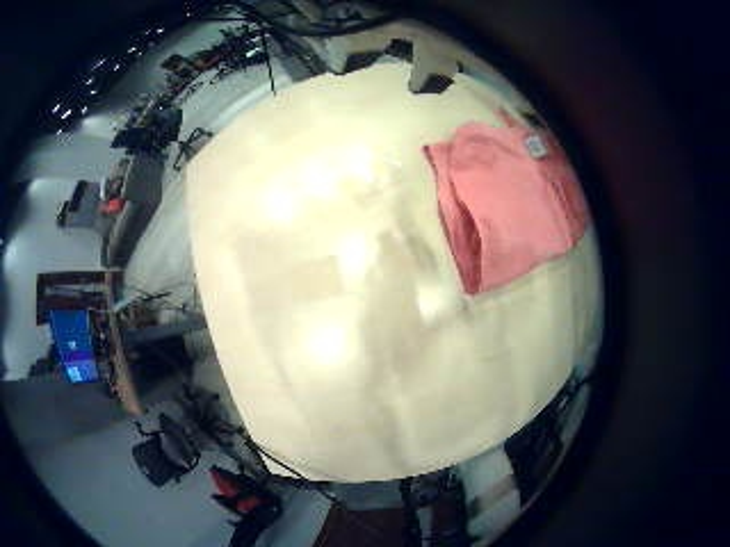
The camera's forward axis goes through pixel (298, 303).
Looking through the camera, pixel (x=181, y=363) is about 1484 mm away.
Looking through the camera, pixel (x=272, y=320) is about 231 mm away.
Looking through the camera, pixel (x=229, y=258) is about 256 mm away.
Looking through the camera, pixel (x=404, y=290) is about 165 mm away.
